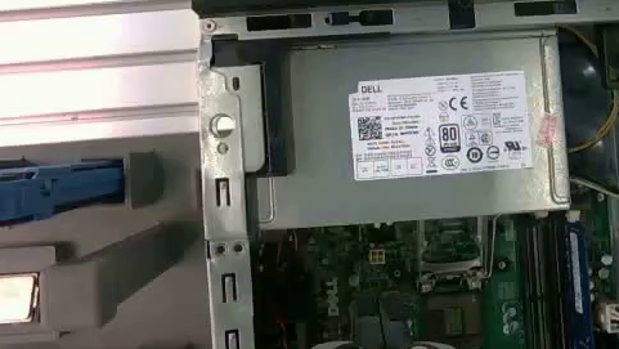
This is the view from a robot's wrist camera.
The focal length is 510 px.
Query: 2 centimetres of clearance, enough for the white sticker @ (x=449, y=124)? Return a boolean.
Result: False
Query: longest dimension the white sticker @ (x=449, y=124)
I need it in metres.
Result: About 0.077 metres.
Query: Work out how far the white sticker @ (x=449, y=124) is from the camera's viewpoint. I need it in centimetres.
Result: About 22.1 centimetres.
